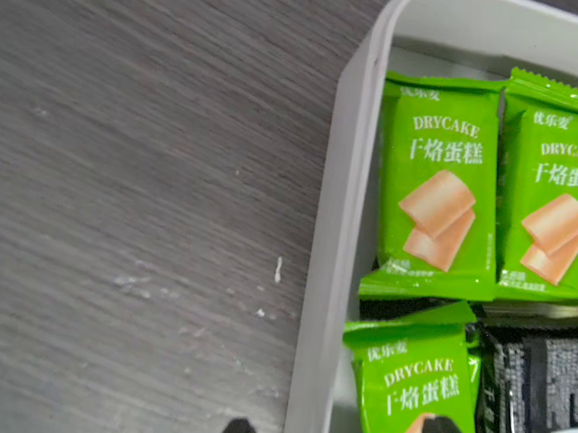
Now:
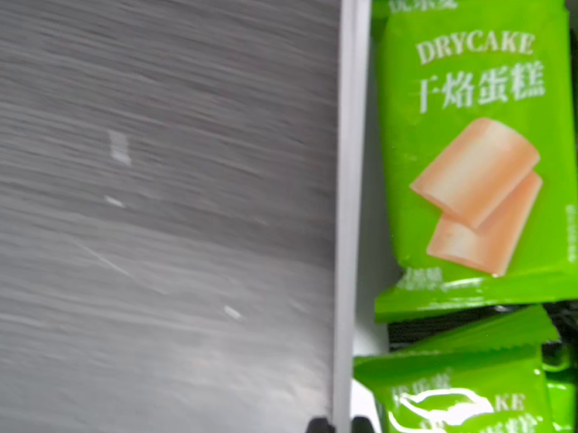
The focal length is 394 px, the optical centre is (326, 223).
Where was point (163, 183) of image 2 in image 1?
[303, 306]
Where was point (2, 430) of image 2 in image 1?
out of view
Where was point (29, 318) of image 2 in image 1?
[152, 403]
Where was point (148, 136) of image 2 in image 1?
[302, 266]
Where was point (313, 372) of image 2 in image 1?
out of view
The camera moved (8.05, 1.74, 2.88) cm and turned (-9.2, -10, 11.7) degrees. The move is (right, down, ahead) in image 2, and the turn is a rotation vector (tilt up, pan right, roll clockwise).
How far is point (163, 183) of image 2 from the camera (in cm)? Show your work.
In image 1: (303, 306)
Lens distortion: small
With the camera's turn undone = (303, 306) rotated by (9.2, 10, -11.7) degrees = (382, 238)
Shift in x = 382 − 163 = 219 px
Pixels from centre = 382 − 326 = 56 px
Depth = (focal length × move right − pixels from centre × move ahead) ÷ shift = (394 × 8.05 − 56 × 2.88) ÷ 219 = (3171.7 − 161.28) ÷ 219 = 3010.42 ÷ 219 = 13.7 cm
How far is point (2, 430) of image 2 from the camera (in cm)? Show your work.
In image 1: out of view, so can't triangulate
Depth ≈ 14.9 cm
